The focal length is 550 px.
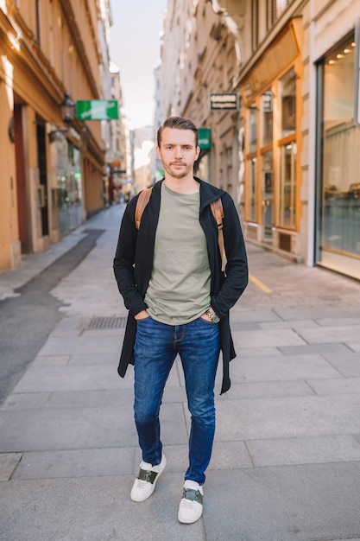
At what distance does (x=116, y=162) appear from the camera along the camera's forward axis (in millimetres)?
59375

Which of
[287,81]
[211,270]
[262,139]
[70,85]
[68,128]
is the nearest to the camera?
[211,270]

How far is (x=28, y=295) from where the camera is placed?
8.69m

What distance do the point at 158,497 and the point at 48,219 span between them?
14.5 meters

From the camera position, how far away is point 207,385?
2.71 meters

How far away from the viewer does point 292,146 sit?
40.5 ft

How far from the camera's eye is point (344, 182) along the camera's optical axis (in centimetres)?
976

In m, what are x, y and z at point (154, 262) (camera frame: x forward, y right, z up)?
(2.66, -0.13, 0.04)

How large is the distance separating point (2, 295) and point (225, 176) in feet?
46.7

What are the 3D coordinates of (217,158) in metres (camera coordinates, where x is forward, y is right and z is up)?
(22.89, 1.59, 4.69)

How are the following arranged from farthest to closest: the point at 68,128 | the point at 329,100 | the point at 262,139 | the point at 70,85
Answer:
the point at 70,85 → the point at 68,128 → the point at 262,139 → the point at 329,100

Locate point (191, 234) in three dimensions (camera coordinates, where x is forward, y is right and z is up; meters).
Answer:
(2.57, 0.05, 0.17)

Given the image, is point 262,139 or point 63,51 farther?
point 63,51

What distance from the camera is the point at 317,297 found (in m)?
7.97

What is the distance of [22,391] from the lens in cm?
445

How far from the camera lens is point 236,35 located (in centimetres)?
1648

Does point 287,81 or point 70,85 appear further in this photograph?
point 70,85

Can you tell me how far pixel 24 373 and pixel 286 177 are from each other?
9450 mm

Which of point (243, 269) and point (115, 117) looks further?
point (115, 117)

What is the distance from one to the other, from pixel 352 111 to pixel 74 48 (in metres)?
18.6

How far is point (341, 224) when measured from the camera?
9.95m

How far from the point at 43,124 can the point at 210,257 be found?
1512cm

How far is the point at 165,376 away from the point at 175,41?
4824 cm
